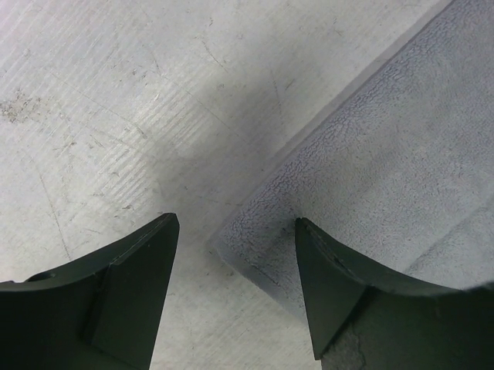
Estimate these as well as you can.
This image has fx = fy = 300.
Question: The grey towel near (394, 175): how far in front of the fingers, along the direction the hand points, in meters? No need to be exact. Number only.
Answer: 0.03

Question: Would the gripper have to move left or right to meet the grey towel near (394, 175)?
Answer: right

